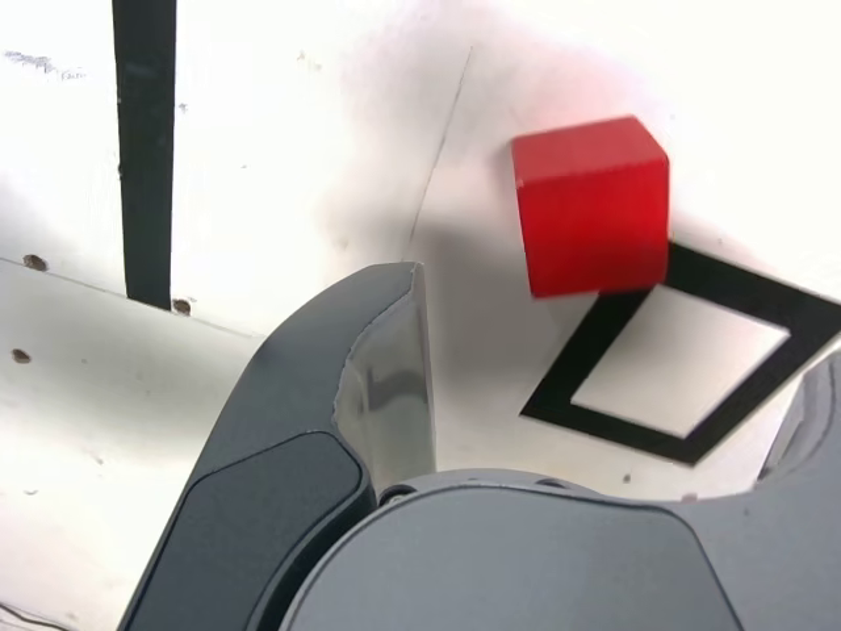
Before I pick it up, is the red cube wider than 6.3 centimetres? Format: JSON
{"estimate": false}
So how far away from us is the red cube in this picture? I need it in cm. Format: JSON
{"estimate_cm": 13.8}
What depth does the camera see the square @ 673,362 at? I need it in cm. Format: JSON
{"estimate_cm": 22.1}
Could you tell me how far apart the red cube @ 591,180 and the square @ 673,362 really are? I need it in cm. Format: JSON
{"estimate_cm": 11.9}
